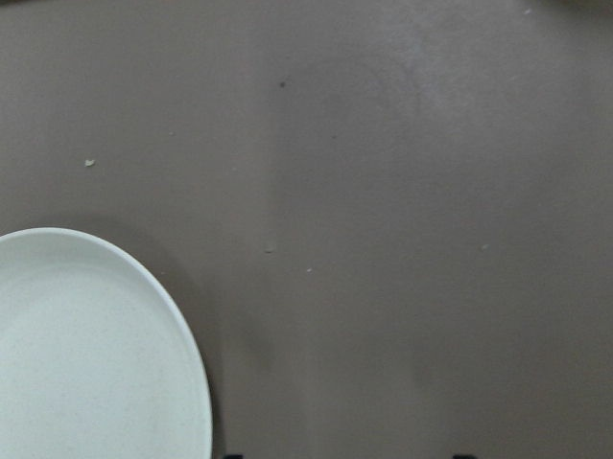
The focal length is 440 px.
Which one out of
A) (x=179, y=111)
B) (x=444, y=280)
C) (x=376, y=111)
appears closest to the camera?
(x=444, y=280)

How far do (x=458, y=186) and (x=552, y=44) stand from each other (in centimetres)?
8.5

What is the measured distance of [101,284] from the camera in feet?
0.824

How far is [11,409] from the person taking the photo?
257mm

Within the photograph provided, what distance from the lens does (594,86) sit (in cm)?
21.3

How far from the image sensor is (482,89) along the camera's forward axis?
0.225 metres

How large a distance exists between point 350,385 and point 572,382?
100 millimetres

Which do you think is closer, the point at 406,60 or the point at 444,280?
the point at 444,280

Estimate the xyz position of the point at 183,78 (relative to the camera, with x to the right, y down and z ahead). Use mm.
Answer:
(-74, -91, 266)

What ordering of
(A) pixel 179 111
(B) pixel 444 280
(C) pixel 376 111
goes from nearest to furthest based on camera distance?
(B) pixel 444 280, (C) pixel 376 111, (A) pixel 179 111

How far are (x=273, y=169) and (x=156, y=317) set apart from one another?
4.03 inches

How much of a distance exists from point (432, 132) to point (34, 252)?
0.749 feet

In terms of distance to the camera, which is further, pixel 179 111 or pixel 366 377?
pixel 179 111

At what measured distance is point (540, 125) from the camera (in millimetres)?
216

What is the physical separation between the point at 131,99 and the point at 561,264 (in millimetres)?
254

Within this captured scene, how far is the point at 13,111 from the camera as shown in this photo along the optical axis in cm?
29.2

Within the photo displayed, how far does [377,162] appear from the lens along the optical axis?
23.2 centimetres

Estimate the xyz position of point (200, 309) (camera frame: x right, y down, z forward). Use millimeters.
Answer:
(-58, 44, 244)

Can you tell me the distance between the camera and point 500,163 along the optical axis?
218mm

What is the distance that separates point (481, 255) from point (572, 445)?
0.297 ft

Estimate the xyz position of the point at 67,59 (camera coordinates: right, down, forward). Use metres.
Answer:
(-0.155, -0.110, 0.288)

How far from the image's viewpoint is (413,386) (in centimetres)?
21.2

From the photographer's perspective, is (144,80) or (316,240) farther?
(144,80)
